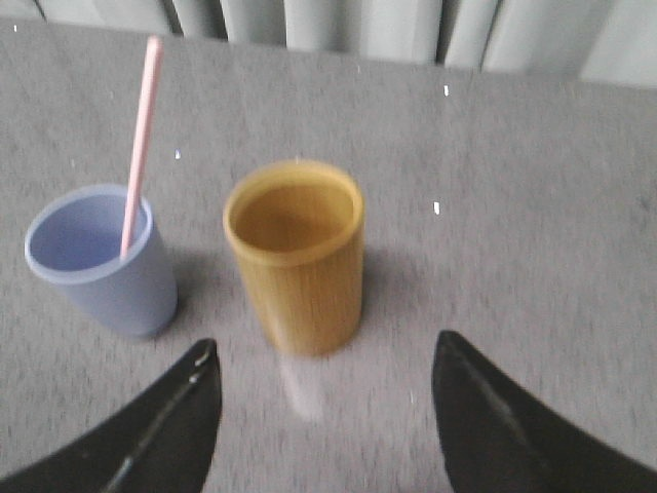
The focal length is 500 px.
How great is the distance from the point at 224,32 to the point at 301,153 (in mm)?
285

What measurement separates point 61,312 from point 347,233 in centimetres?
26.8

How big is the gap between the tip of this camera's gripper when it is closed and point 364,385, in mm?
252

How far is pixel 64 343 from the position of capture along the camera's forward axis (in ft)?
1.278

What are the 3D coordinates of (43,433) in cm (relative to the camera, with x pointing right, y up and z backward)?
(-19.1, -13.5, -34.6)

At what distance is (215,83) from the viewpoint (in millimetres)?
596

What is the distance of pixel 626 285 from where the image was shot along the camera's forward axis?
39.7 centimetres

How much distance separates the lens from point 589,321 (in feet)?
1.241

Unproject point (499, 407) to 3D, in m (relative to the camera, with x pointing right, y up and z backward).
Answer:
(0.028, -0.028, -0.082)

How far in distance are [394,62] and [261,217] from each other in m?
0.365

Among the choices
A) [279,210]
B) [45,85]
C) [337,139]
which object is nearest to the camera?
[279,210]

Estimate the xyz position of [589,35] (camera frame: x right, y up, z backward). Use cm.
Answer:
(29.1, 21.9, -56.1)

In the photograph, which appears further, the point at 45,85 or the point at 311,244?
the point at 45,85

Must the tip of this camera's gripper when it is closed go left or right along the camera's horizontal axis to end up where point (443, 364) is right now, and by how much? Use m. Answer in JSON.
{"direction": "right", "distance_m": 0.022}

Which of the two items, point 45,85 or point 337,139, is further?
point 45,85

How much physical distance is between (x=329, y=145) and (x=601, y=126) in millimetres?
274

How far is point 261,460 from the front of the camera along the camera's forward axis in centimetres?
32.8

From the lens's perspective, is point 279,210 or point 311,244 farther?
point 311,244

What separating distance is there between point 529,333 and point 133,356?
294mm

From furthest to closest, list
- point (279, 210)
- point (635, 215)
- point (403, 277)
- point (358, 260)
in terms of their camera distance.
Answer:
point (635, 215) → point (403, 277) → point (279, 210) → point (358, 260)

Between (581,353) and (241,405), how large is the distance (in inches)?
9.57

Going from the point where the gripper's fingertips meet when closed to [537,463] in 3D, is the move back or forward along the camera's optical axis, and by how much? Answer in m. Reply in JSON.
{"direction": "back", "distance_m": 0.050}

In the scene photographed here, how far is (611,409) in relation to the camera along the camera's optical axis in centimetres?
33.8

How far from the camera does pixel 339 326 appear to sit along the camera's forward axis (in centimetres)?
33.6

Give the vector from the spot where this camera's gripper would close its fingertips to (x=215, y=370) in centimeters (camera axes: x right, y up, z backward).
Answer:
(-2.4, 0.6, 2.0)

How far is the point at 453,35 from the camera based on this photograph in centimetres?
58.1

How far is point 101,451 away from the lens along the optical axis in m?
0.068
